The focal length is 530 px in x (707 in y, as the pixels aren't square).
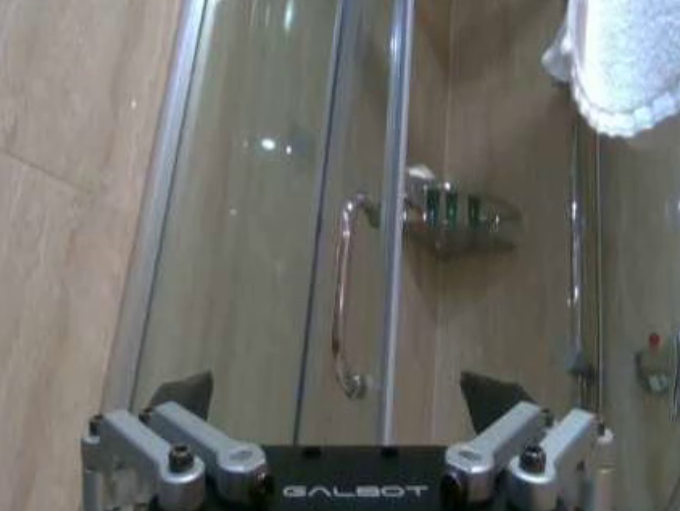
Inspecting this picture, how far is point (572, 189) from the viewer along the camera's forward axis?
124.2 centimetres

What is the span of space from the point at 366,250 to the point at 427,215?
0.812 m

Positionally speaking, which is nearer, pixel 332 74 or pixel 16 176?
pixel 332 74

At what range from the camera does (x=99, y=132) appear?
0.762 meters

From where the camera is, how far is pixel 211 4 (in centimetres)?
90.1

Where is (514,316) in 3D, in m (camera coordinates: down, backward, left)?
(0.106, -1.275, -0.410)

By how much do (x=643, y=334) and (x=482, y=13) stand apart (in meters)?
0.803

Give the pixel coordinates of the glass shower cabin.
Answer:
[324,142]

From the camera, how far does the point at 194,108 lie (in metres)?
0.831

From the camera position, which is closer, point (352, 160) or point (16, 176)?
point (352, 160)

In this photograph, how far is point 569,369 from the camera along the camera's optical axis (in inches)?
45.44

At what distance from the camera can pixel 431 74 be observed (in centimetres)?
147.6

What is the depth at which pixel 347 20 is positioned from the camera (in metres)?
0.606

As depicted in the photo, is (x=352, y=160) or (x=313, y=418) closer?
(x=313, y=418)

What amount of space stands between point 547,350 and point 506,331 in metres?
0.101

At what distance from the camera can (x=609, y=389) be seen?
3.607 feet

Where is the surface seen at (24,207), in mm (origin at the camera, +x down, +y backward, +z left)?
(-49, -677, 423)

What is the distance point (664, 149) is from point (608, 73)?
2.851 feet
